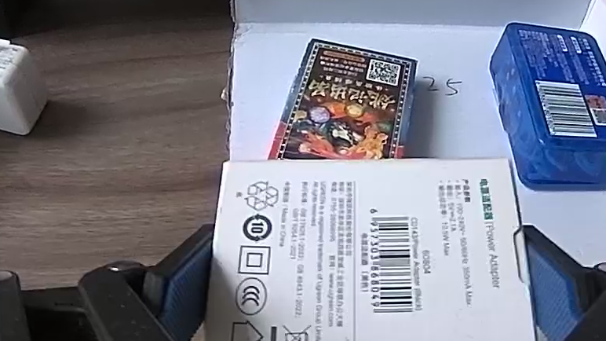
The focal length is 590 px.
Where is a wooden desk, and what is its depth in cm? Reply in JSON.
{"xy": [122, 132], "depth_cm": 27.4}
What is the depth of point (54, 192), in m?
0.24
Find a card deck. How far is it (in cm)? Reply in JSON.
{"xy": [349, 100], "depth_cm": 27.7}
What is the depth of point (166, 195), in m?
0.25
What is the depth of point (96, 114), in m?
0.28
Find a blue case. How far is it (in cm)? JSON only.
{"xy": [561, 108], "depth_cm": 27.2}
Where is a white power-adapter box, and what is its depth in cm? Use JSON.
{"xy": [369, 258], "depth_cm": 12.8}
